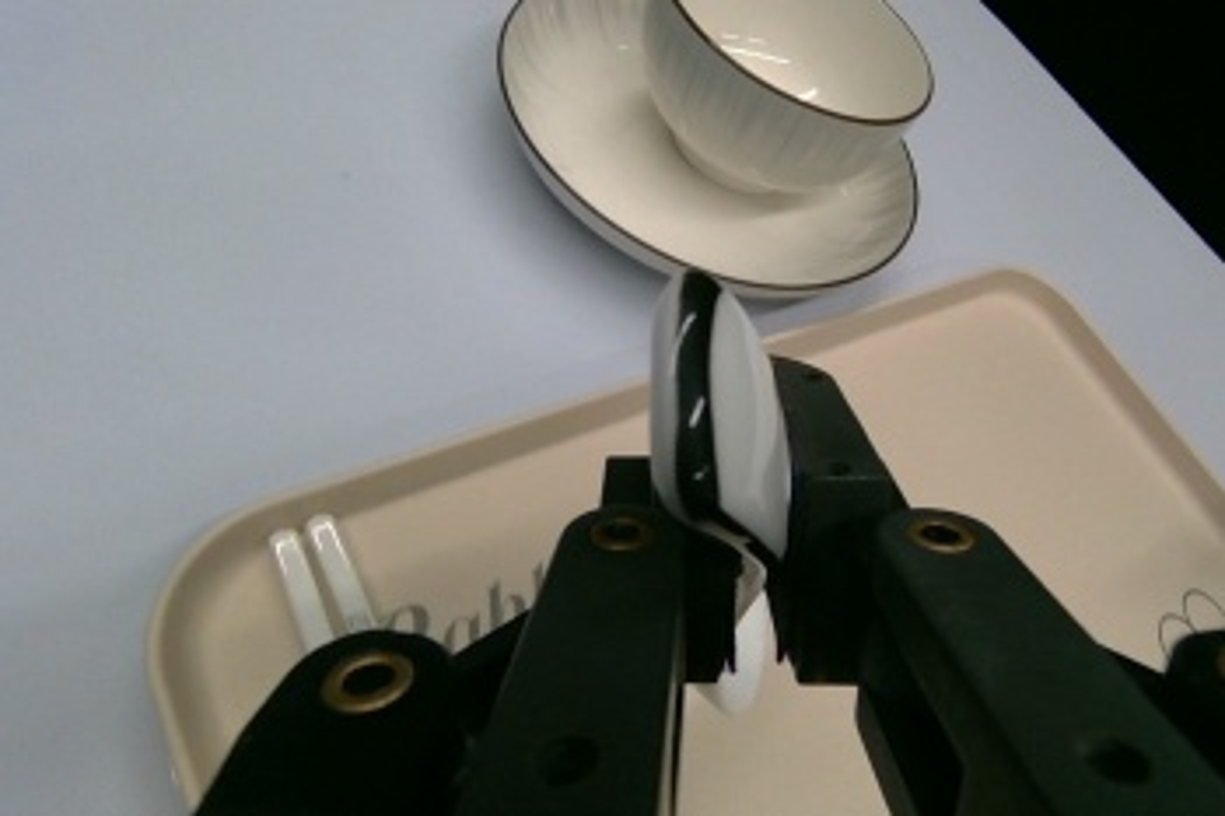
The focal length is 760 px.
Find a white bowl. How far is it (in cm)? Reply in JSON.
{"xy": [803, 117], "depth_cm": 26.0}
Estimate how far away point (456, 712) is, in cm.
6.0
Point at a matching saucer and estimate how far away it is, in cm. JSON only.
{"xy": [785, 246], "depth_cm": 31.7}
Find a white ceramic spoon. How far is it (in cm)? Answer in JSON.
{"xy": [719, 446], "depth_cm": 7.8}
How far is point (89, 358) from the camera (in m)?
0.20
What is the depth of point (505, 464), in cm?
22.6
